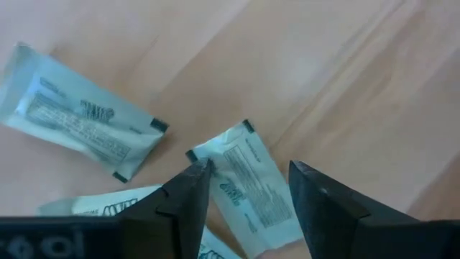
how far to strafe and how far to raise or lower to aim at the pale green stevia sachet
A rough figure will do. -> left: 2 millimeters; down: 7 millimeters
